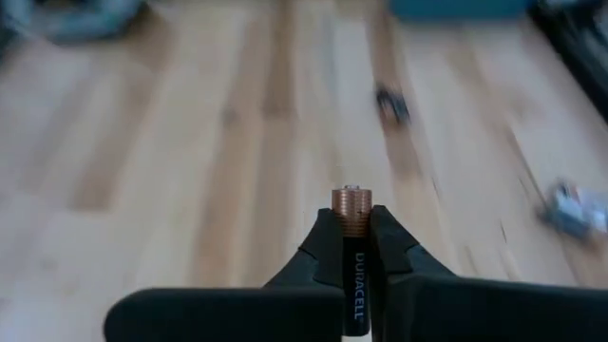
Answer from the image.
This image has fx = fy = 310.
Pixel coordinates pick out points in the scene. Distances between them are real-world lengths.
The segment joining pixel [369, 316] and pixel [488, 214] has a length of 240 millimetres.
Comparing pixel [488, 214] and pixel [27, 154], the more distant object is pixel [27, 154].
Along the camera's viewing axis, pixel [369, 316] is 68 millimetres out.
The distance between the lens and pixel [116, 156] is 316 millimetres.
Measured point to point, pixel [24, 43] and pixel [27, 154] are 230 millimetres apart.
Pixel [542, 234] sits 250 millimetres from the camera.
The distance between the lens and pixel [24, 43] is 437 millimetres.
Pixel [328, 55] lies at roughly 392 millimetres from the camera.
